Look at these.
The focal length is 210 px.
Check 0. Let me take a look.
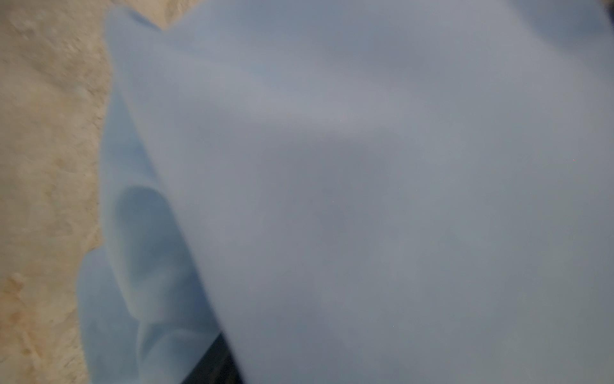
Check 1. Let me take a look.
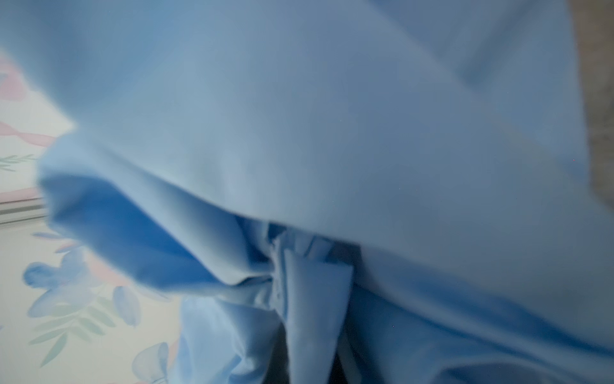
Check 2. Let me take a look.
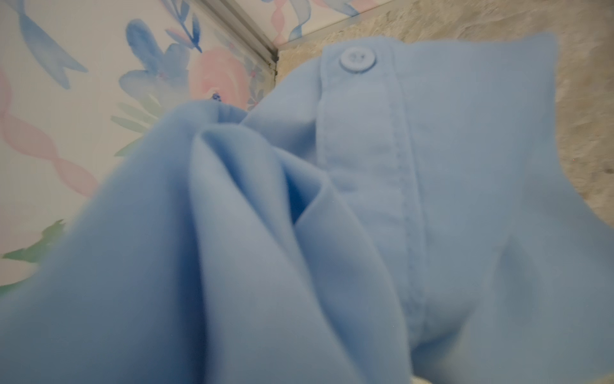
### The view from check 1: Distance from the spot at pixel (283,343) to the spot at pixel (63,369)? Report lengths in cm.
About 54.8 centimetres.

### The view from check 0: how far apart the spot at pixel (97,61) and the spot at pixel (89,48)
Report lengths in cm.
About 0.8 centimetres.

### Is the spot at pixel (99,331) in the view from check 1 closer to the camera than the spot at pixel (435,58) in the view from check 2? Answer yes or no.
No.

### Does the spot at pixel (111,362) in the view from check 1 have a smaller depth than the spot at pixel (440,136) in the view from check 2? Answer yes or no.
No.

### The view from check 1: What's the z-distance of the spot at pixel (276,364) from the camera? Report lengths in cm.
About 6.4 centimetres.

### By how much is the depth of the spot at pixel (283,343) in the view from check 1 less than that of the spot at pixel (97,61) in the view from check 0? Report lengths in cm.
5.3 centimetres.

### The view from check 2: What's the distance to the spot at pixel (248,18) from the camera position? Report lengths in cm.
About 38.8 centimetres.

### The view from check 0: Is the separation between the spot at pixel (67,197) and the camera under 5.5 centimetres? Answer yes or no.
No.

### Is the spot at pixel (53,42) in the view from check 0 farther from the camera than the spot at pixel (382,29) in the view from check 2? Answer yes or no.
No.

